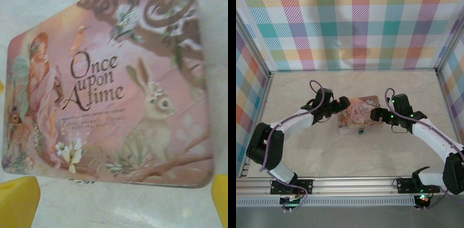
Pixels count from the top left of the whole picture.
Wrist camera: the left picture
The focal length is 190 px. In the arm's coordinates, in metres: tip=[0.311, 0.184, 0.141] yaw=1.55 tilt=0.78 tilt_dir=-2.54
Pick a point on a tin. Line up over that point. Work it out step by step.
Tin: pixel (110, 95)
Spot straight below the gripper: (157, 171)
Offset right in the image ≈ -0.039 m
Offset up in the image ≈ 0.061 m
Image right, in the arm's axes = (cos(yaw), sin(yaw)) = (cos(1.55), sin(1.55)) = (0.021, 1.000)
Image up, in the arm's axes = (-sin(yaw), cos(yaw)) = (-1.000, 0.021)
Move = offset right * image right + offset up * image up = -0.039 * (0.021, 1.000) + 0.061 * (-1.000, 0.021) = (-0.062, -0.038) m
Target = tip + move = (0.311, 0.184) + (-0.062, -0.038) = (0.249, 0.146) m
Length of the move = sqrt((-0.062)^2 + (-0.038)^2) = 0.073 m
Lined up to begin with (within 0.02 m)? 0.073 >= 0.02, so no
